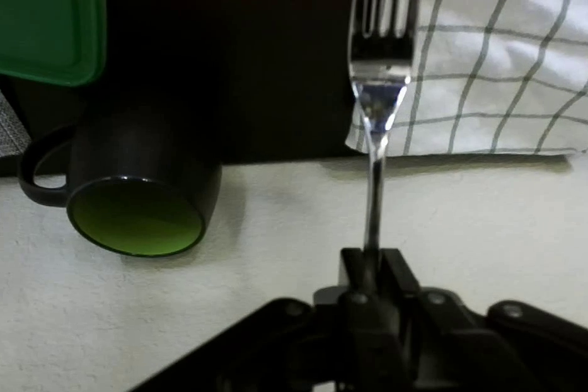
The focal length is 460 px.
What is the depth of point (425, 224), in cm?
38.9
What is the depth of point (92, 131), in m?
0.296
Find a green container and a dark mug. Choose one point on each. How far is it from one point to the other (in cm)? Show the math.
Green container: pixel (33, 40), depth: about 27.5 cm
Dark mug: pixel (137, 194), depth: about 29.4 cm
Gap in the image plane: about 10.6 cm
Depth gap = 29.4 - 27.5 = 1.9 cm
Total distance = sqrt(gap in the image plane^2 + depth gap^2) = sqrt(10.6^2 + 1.9^2) = 10.8 cm
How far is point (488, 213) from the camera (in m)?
0.394
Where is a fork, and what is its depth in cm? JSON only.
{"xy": [372, 43], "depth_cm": 15.6}
